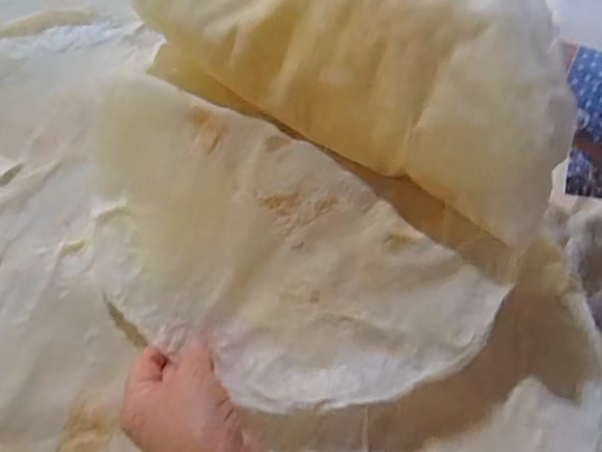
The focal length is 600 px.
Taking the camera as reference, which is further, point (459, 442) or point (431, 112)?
point (459, 442)

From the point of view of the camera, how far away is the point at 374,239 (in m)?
0.444

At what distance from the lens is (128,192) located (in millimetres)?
471

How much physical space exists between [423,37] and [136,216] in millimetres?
254

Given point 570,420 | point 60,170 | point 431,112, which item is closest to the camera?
point 431,112

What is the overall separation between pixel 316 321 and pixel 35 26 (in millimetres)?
361

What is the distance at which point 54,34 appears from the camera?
535 mm

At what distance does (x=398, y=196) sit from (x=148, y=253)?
0.192 metres

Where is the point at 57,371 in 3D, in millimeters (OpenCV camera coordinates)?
(-175, 103, 455)

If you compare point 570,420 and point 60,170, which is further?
point 60,170

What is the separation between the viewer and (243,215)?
0.461 metres

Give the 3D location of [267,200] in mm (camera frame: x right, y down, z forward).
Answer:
(-25, -21, 456)

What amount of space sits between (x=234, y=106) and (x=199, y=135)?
3.6 cm

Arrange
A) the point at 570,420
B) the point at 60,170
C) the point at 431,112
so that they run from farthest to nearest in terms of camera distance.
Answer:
the point at 60,170, the point at 570,420, the point at 431,112

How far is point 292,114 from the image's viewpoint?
441mm

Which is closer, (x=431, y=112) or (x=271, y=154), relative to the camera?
(x=431, y=112)

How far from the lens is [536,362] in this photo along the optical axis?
0.450m

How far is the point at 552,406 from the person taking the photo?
1.444 feet

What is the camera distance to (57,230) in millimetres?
482

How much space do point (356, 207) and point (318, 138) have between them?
0.192 feet

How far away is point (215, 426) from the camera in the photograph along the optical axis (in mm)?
371

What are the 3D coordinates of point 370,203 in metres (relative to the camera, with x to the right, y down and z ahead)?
(0.051, -0.018, 0.447)

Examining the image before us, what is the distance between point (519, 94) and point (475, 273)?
0.139m
